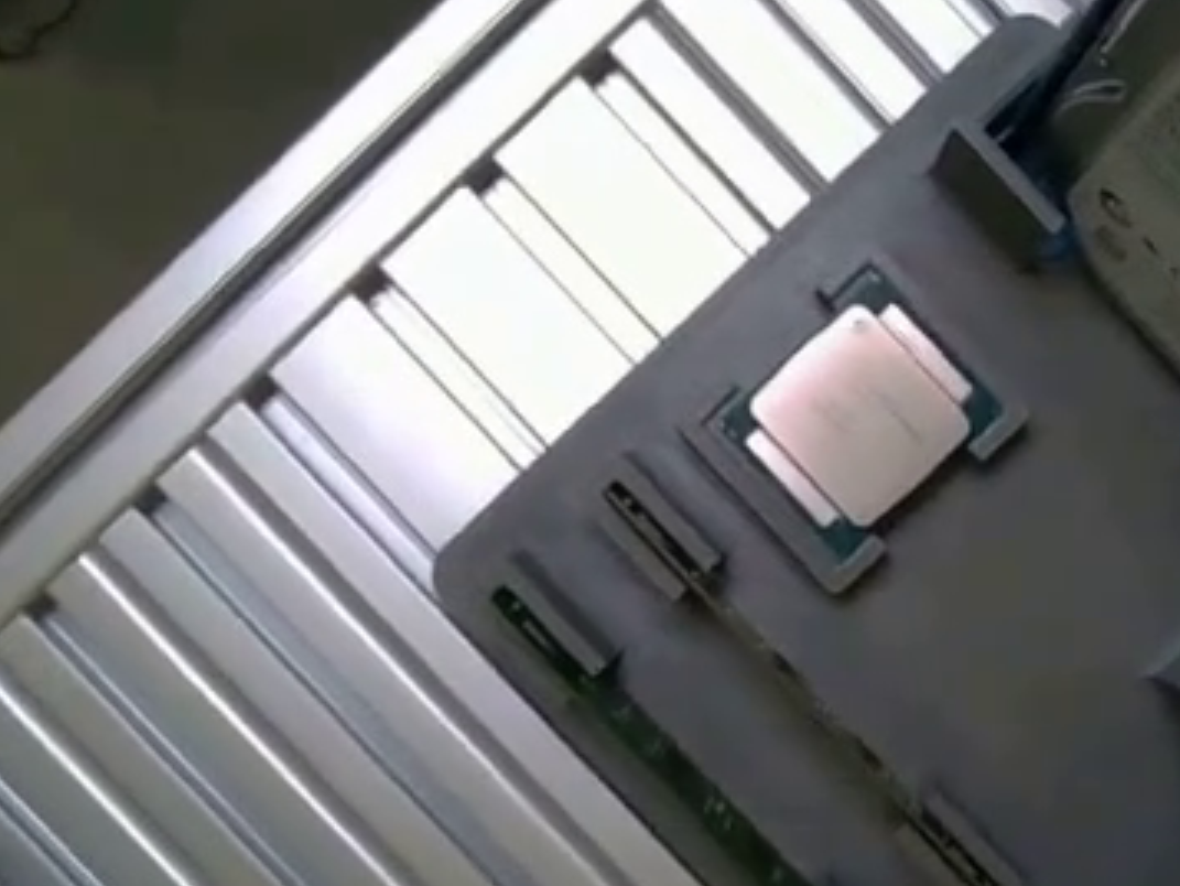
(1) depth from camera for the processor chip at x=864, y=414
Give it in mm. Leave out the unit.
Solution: 309
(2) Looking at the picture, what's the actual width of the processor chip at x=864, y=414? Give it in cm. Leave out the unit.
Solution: 4.9
